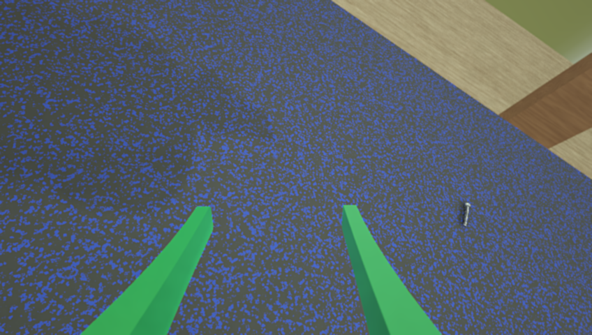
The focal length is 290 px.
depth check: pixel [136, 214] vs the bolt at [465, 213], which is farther the bolt at [465, 213]
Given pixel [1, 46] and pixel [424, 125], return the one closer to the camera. pixel [1, 46]
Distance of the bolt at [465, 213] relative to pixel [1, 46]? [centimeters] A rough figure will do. about 42 cm
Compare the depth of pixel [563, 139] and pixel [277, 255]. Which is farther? pixel [563, 139]
